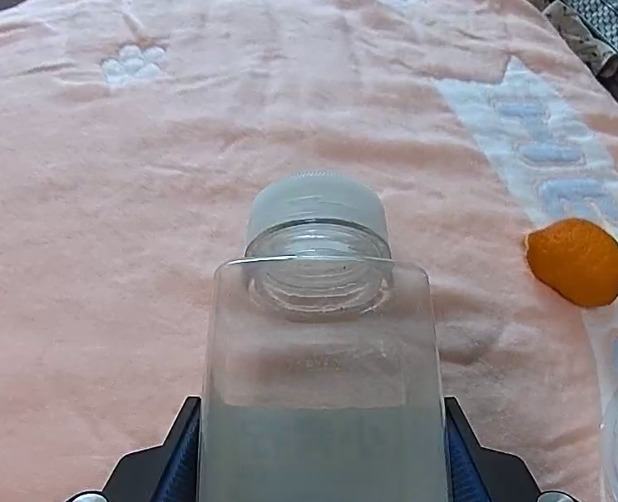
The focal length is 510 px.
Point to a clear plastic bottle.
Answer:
[323,463]

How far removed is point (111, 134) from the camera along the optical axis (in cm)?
24.2

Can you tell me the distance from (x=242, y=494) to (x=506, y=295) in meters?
0.15

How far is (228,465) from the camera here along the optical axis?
91 millimetres

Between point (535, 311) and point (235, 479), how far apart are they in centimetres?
15.5

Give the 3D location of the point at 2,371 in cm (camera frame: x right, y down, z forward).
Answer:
(-11.5, 4.3, 16.4)

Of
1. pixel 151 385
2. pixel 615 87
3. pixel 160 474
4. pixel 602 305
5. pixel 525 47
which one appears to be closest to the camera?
pixel 160 474

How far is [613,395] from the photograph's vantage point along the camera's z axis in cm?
17.8

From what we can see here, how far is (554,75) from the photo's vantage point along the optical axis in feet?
1.04

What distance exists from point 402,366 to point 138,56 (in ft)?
0.87

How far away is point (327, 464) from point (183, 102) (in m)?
0.22

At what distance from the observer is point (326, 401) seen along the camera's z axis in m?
0.10

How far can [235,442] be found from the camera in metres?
0.09

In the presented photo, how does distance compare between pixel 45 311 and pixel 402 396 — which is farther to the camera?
pixel 45 311

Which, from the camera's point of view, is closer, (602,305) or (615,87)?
(602,305)

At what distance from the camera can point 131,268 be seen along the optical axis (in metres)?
0.20

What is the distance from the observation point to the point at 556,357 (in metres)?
0.19

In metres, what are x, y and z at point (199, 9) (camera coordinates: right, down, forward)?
(-0.076, -0.169, 0.324)
